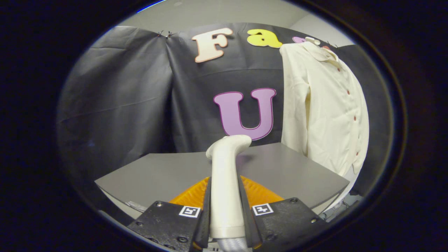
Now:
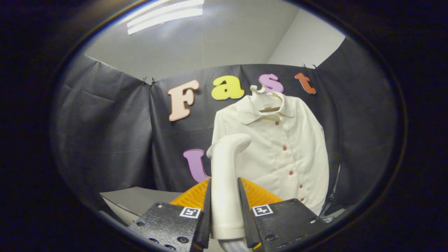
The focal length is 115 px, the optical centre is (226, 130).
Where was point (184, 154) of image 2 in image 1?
[216, 99]
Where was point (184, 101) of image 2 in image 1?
[216, 44]
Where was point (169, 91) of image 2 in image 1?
[194, 37]
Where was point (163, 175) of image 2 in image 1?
[186, 130]
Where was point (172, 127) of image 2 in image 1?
[198, 69]
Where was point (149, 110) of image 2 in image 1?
[167, 55]
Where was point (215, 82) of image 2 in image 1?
[249, 32]
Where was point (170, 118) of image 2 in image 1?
[197, 60]
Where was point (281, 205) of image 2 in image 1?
on the gripper
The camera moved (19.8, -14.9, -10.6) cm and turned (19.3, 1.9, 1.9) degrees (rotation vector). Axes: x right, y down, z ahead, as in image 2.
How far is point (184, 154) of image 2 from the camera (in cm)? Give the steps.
In image 1: (216, 99)
Lens distortion: too large to triangulate
Depth by eye ~ 68.6 cm
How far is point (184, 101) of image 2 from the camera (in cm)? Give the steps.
In image 1: (216, 44)
Lens distortion: too large to triangulate
Depth by eye ~ 76.1 cm
